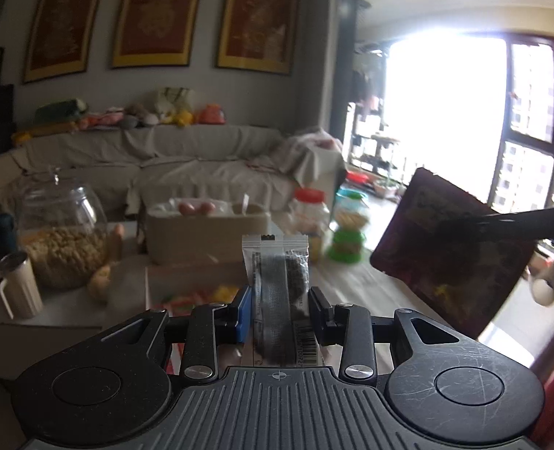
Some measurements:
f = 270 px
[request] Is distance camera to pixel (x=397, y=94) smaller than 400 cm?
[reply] Yes
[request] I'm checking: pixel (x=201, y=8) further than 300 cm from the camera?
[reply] No
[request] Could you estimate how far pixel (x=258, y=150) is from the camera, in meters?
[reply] 2.161 m
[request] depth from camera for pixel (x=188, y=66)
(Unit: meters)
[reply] 1.904 m
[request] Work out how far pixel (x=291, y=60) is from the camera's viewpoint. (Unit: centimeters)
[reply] 217.9 cm
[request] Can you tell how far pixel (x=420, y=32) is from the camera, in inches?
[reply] 93.0 in
